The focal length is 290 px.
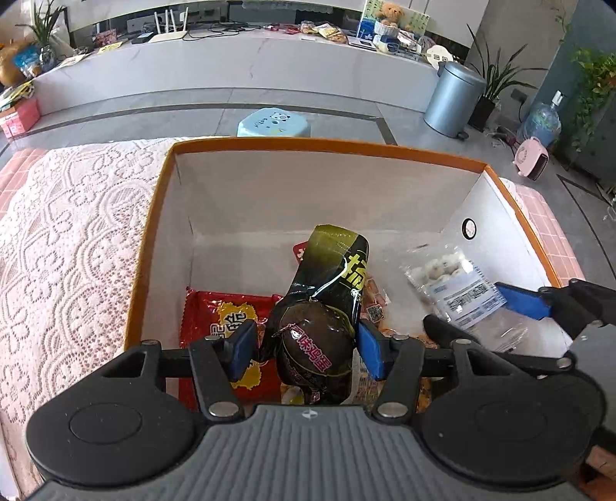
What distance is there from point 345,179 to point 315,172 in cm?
2.9

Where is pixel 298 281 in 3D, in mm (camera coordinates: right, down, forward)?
(-6, 13, 154)

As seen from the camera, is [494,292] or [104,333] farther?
[104,333]

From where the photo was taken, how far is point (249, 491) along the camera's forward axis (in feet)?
0.122

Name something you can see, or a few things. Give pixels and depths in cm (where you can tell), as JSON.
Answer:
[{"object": "dark snack packet", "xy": [327, 308], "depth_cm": 13.8}, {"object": "red packet", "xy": [216, 312], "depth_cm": 19.4}, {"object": "lace cloth", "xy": [69, 239]}, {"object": "box", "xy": [320, 148], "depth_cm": 20.7}]

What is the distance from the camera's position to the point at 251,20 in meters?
1.247

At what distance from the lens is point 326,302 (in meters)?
0.145

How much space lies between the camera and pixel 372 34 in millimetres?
1205

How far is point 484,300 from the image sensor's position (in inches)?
6.73

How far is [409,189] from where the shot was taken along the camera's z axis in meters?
0.255

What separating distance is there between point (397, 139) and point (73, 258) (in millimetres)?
1293

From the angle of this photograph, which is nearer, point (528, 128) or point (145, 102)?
point (145, 102)

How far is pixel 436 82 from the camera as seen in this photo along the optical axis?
4.122 ft

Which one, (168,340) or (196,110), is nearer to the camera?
(168,340)

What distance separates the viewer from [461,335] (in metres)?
0.139

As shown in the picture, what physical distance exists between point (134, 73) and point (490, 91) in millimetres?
2098

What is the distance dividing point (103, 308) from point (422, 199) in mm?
327

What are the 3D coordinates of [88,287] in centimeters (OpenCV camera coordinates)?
(-21.8, 3.0, 22.1)
